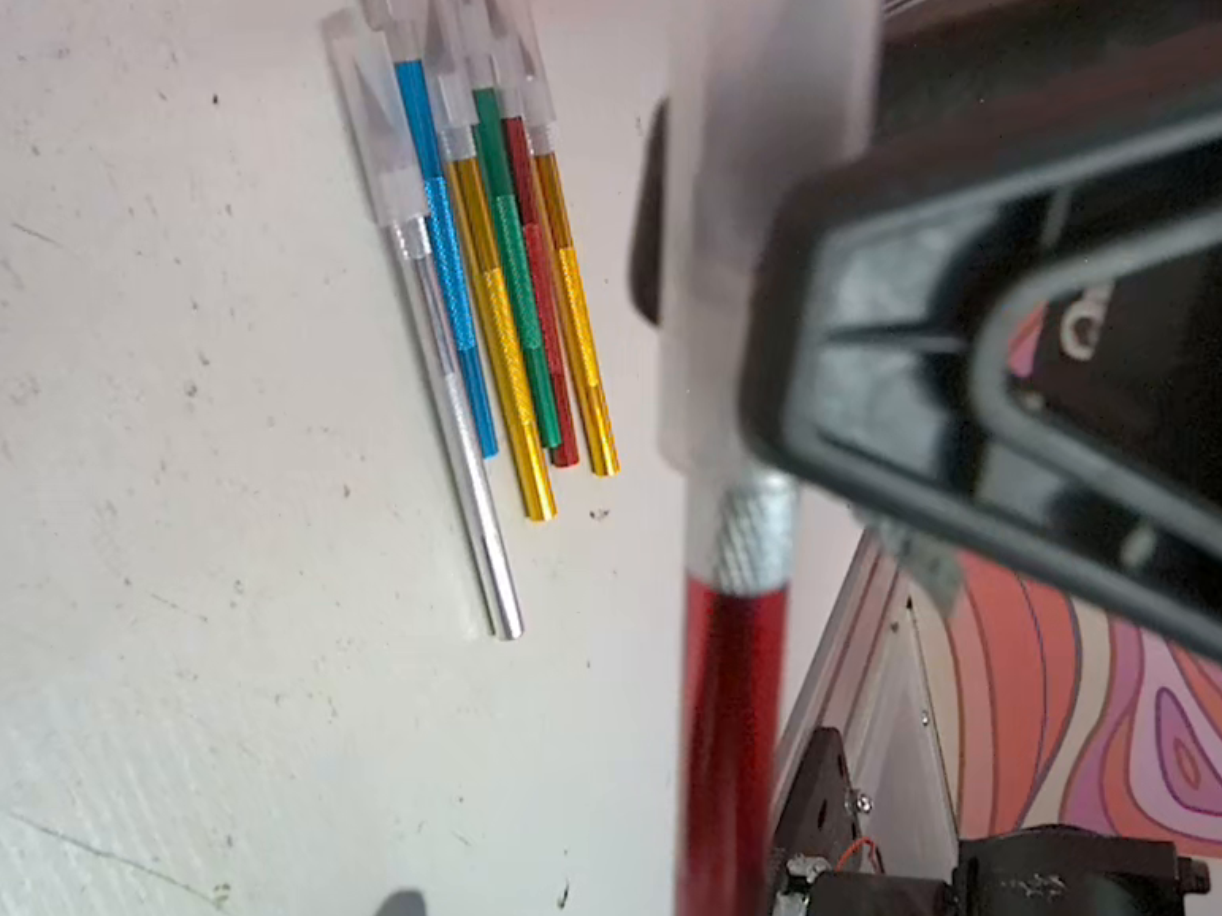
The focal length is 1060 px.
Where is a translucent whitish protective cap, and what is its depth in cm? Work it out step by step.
Location: (349, 43)
Opposite edges: (345, 11), (403, 222)
Size in the image = √((403 − 345)² + (222 − 11)²) = 219 px
True size ≈ 4.7 cm
Distance = focal length × true size / size in the image = 1060 × 4.7 / 219 = 22.7 cm
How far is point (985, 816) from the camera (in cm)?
72.2
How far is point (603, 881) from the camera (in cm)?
30.6
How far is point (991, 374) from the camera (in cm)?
6.5
